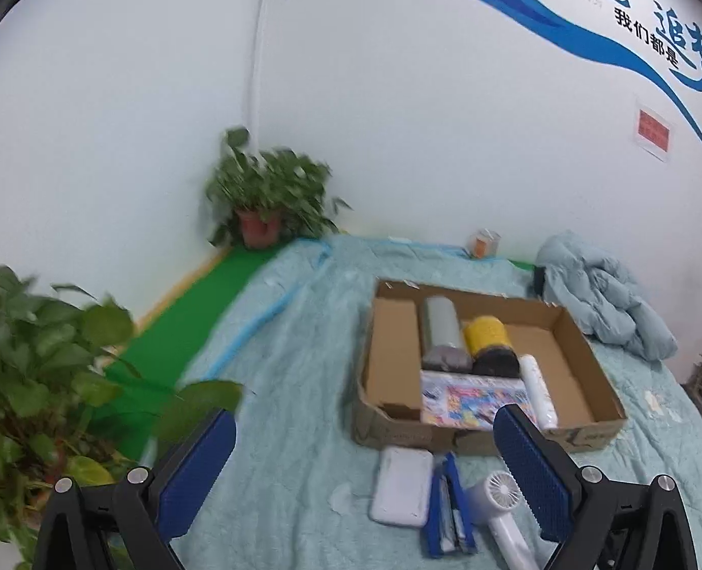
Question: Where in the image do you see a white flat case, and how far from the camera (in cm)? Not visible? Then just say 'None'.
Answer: [401, 487], 34.9 cm

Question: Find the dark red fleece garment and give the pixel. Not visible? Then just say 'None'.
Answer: None

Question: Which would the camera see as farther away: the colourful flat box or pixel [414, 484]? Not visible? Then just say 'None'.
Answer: The colourful flat box

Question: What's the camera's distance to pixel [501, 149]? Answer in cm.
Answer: ~104.3 cm

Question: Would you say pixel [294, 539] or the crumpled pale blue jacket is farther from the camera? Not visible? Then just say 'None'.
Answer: The crumpled pale blue jacket

